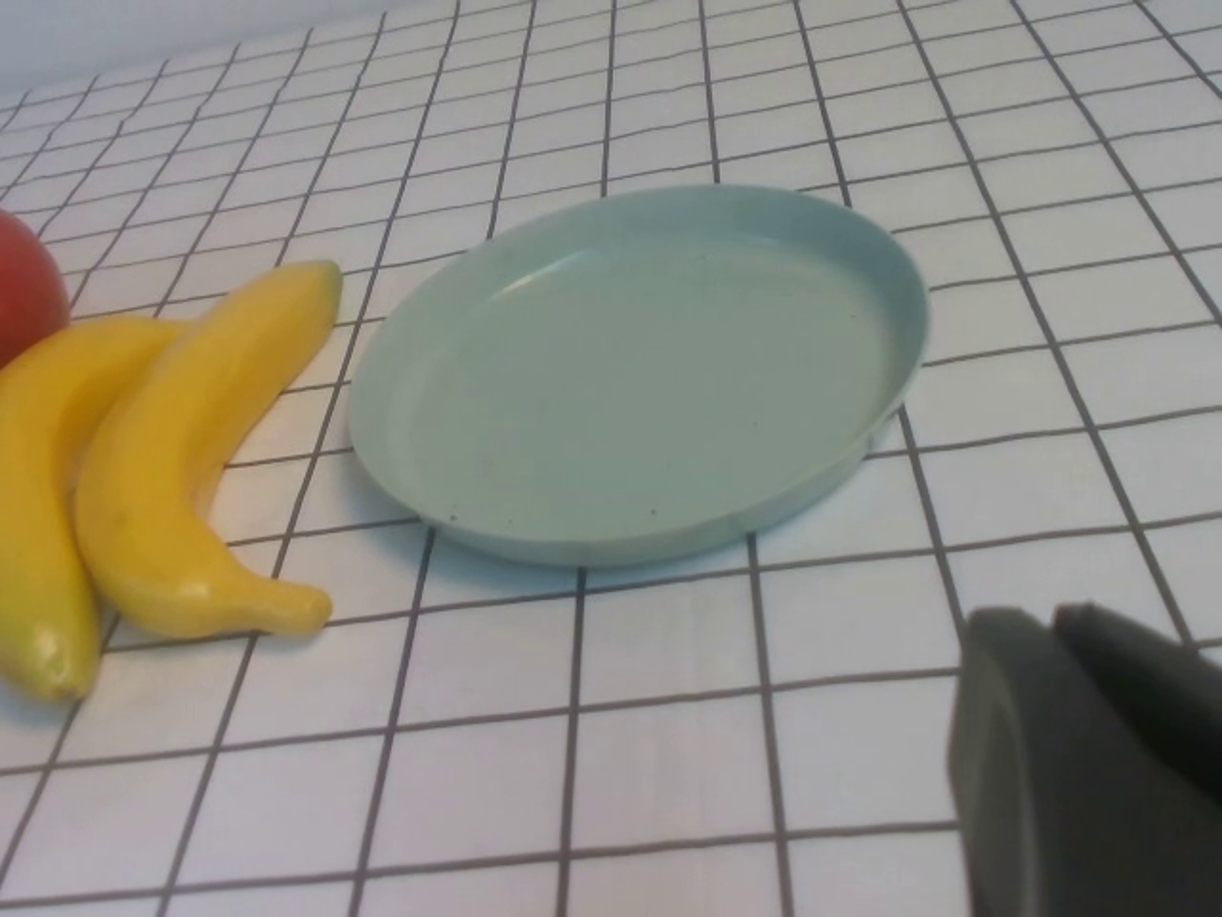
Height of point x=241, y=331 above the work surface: 3.3 cm
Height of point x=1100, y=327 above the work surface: 0.0 cm
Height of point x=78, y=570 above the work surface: 2.8 cm
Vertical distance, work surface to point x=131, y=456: 3.9 cm
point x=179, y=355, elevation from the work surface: 3.9 cm
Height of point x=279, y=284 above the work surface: 2.9 cm
